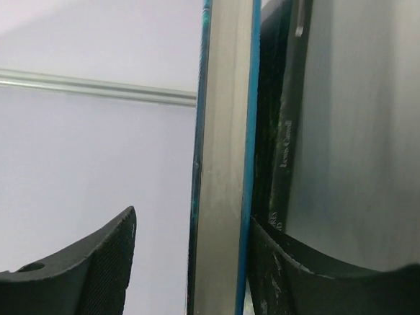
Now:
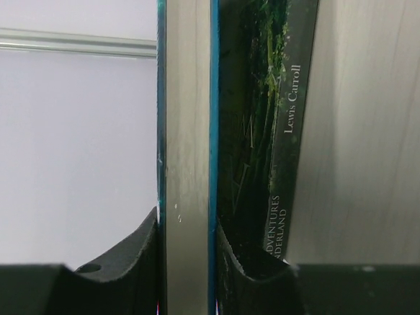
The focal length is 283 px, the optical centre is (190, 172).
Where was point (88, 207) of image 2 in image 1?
hidden
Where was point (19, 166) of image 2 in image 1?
[45, 194]
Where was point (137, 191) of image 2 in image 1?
[150, 224]
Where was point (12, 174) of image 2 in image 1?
[37, 200]
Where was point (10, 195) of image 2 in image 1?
[32, 221]
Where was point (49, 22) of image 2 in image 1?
[86, 71]
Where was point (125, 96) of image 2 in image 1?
[146, 137]
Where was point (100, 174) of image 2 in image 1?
[117, 205]
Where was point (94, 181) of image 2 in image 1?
[111, 212]
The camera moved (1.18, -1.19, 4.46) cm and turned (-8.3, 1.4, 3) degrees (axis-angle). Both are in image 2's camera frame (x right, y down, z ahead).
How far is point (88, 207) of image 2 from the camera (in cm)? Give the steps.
Match in image 1: hidden, so can't triangulate
Estimated depth ≈ 61.2 cm
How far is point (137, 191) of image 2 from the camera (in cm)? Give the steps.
Match in image 1: (150, 224)
Lens distortion: small
Corrected for the turn = (150, 224) rotated by (8.3, -1.4, -3) degrees = (145, 185)
Shift in x = 145 − 137 = 8 px, too small to triangulate
Estimated depth ≈ 63.2 cm
